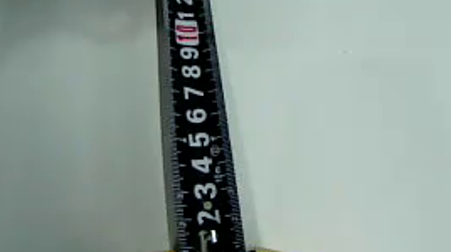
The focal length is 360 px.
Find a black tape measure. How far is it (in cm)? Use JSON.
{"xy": [199, 175], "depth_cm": 12.6}
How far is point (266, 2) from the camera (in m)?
0.175
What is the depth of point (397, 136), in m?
0.141
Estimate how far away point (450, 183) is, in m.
0.130
